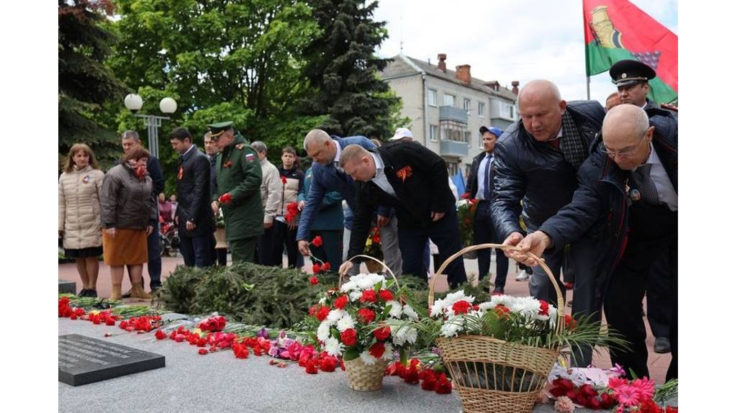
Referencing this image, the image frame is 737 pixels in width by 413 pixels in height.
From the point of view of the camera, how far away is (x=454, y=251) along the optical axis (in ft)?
18.1

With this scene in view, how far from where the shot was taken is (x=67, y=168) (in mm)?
7125

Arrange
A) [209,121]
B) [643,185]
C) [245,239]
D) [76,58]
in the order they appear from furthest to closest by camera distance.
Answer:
[209,121] > [76,58] > [245,239] > [643,185]

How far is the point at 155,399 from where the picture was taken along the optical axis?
3320mm

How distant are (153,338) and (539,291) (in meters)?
2.78

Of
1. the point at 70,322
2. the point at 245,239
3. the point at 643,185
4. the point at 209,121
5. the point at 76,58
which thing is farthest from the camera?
the point at 209,121

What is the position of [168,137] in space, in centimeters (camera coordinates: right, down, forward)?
(-705, -242, 2388)

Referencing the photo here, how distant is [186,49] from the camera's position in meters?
23.6

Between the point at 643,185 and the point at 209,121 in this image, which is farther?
the point at 209,121

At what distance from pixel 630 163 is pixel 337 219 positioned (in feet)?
14.1

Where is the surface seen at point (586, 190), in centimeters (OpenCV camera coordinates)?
(108, -8, 336)

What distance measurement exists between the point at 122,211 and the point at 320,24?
59.8 feet

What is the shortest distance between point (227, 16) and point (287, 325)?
66.8ft

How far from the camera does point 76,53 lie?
16.8 meters

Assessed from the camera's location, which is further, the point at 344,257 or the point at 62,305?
the point at 344,257

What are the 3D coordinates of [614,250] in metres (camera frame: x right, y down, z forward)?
(1.20, 0.22, 3.30)

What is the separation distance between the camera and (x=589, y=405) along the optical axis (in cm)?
294

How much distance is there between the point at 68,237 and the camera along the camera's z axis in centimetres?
717

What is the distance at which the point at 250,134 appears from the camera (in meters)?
24.5

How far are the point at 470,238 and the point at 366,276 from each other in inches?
190

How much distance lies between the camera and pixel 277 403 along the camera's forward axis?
3.18 meters

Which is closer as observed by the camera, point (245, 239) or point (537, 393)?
point (537, 393)

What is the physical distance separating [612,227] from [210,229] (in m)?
4.95
